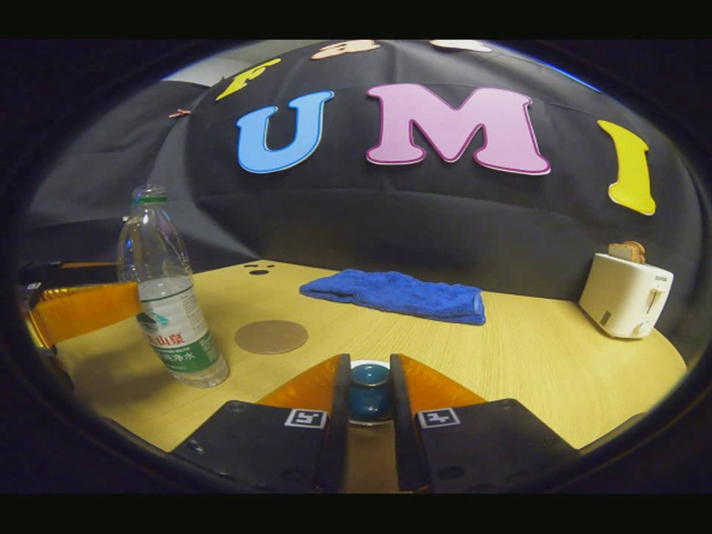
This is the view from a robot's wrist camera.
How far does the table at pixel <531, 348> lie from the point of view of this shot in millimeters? 218
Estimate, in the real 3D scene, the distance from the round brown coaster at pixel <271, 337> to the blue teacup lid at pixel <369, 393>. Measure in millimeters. 205
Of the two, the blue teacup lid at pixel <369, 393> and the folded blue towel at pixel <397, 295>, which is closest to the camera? blue teacup lid
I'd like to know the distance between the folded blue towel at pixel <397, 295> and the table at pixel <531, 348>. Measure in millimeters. 266
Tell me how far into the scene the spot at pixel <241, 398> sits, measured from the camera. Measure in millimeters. 148
